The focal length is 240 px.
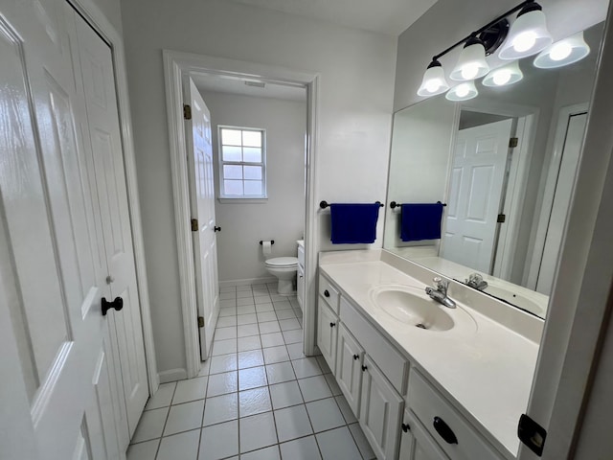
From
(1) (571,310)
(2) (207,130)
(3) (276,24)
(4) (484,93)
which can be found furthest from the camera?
(2) (207,130)

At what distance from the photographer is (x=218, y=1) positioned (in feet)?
4.54

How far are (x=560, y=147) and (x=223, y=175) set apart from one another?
300cm

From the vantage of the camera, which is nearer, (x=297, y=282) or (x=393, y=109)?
(x=393, y=109)

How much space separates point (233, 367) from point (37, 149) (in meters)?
1.80

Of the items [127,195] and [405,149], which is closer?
[127,195]

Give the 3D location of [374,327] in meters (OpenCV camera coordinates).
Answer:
(0.30, 0.43, 1.07)

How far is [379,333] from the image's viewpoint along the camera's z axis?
1.04 metres

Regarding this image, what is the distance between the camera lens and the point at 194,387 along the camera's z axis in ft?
5.40

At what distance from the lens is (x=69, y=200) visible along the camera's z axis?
0.62 metres

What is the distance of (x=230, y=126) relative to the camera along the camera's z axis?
9.70ft

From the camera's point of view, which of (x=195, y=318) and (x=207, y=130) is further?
(x=207, y=130)

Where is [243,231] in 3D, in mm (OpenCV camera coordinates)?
(-828, 19, 3193)

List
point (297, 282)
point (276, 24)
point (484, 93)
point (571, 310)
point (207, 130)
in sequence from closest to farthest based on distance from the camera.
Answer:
point (571, 310) → point (484, 93) → point (276, 24) → point (207, 130) → point (297, 282)

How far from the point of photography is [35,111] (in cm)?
49

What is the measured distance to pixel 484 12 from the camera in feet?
3.73

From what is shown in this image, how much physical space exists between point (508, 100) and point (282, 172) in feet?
8.04

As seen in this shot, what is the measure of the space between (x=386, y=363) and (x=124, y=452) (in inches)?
47.4

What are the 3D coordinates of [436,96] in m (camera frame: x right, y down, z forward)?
(0.78, -0.80, 1.46)

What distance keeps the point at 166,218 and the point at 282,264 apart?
159cm

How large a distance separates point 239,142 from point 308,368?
267 centimetres

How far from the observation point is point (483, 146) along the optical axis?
123cm

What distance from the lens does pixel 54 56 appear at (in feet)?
1.99
